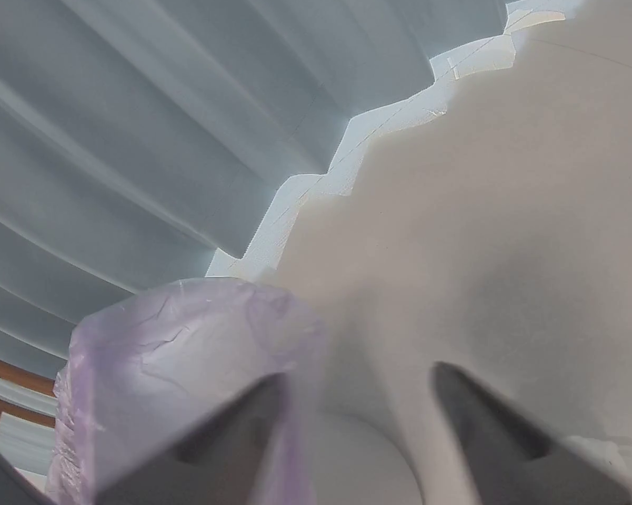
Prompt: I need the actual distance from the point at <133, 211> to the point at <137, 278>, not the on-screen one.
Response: 0.123 m.

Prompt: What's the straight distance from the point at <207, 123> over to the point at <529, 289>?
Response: 0.484 m.

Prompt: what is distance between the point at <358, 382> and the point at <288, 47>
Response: 0.452 m.

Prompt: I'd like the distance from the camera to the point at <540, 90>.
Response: 0.241 m.

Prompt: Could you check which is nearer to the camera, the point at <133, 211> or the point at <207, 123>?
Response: The point at <207, 123>.

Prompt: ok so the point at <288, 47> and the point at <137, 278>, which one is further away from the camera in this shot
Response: The point at <137, 278>.

